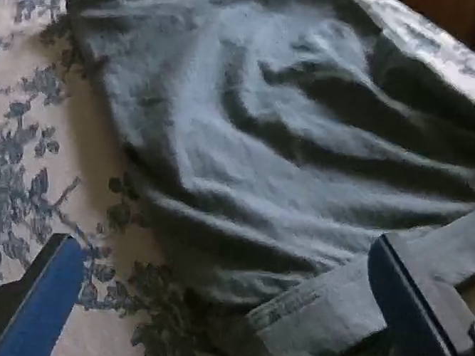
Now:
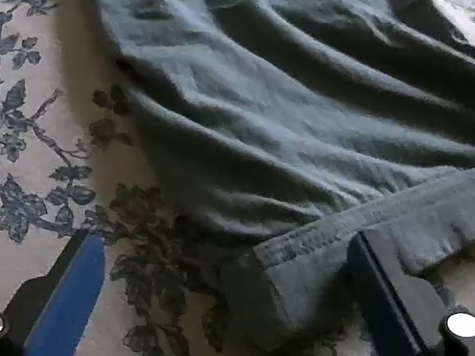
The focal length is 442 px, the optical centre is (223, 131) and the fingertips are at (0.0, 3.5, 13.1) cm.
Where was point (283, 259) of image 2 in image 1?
[270, 322]
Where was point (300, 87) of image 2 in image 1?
[286, 164]
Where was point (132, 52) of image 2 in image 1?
[137, 141]
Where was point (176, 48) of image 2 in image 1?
[176, 134]
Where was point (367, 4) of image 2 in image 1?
[356, 68]
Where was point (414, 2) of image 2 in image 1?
[403, 62]
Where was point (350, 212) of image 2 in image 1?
[330, 274]
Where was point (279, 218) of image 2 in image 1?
[266, 287]
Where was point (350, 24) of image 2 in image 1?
[339, 91]
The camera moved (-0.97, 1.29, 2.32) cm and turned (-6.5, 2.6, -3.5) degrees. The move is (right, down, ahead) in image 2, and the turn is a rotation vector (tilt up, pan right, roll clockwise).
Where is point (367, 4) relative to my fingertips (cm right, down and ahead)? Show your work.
Same point in image 1: (356, 68)
Lens distortion: too large to triangulate
Estimated depth: about 24.9 cm
Right of the camera: about 8.7 cm
Down from the camera: about -7.7 cm
Offset = (right, down, depth) - fingertips = (8.7, -7.7, 24.9) - (0.0, 3.5, 13.1) = (8.7, -11.2, 11.8) cm
If I closed now, would that point be between the fingertips? no
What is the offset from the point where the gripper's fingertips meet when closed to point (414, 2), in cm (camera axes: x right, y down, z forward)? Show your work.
Same point in image 1: (403, 62)
Lens distortion: too large to triangulate
Estimated depth: about 25.1 cm
Right of the camera: about 12.0 cm
Down from the camera: about -8.1 cm
Offset = (right, down, depth) - fingertips = (12.0, -8.1, 25.1) - (0.0, 3.5, 13.1) = (12.0, -11.6, 12.0) cm
If I closed now, would that point be between the fingertips? no
